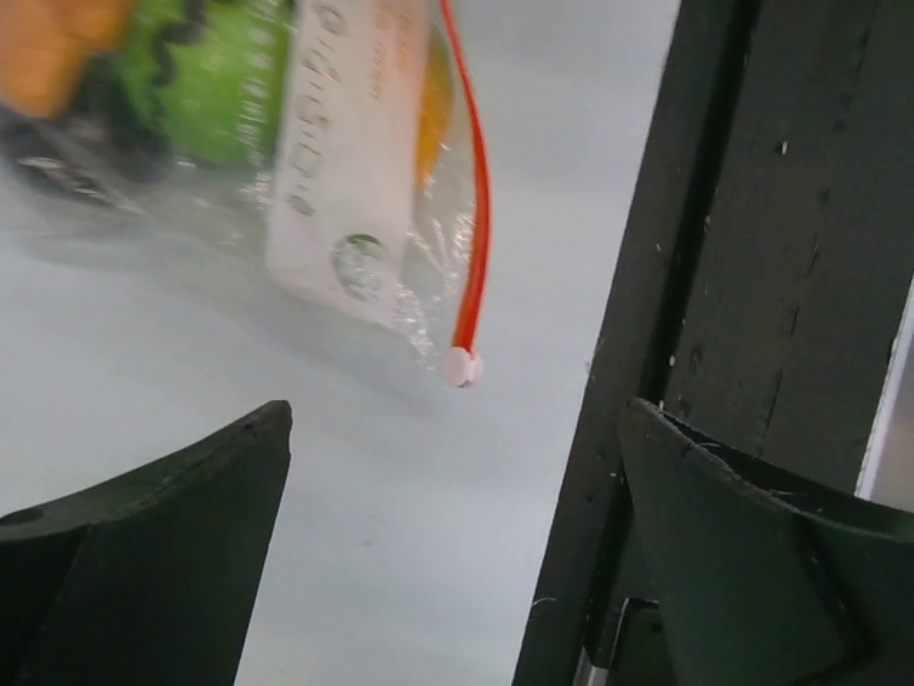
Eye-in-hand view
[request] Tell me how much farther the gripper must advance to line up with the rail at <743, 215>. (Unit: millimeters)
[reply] The rail at <743, 215> is 162 millimeters ahead.
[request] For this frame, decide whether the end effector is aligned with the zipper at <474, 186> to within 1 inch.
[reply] no
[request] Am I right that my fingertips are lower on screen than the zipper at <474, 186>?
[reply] Yes.
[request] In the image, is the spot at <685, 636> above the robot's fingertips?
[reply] No.
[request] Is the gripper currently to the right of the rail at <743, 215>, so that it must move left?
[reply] no
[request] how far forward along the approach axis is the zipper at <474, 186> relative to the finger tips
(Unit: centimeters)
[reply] Approx. 17.3 centimeters.
